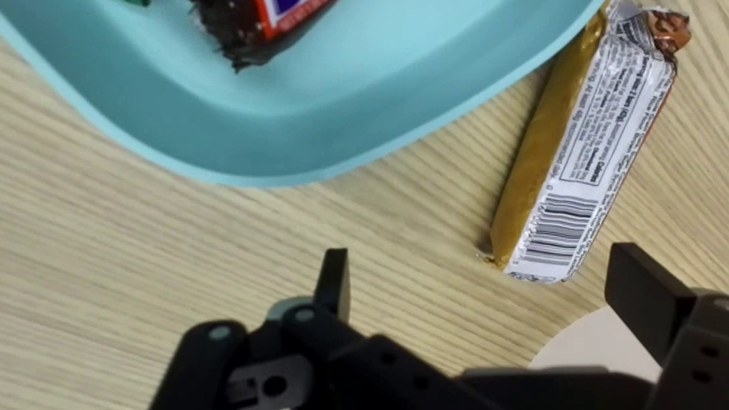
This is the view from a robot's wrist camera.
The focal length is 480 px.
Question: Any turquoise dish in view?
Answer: yes

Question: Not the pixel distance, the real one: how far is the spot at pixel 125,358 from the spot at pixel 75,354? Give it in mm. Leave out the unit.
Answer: 19

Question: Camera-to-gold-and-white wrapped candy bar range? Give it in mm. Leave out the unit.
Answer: 179

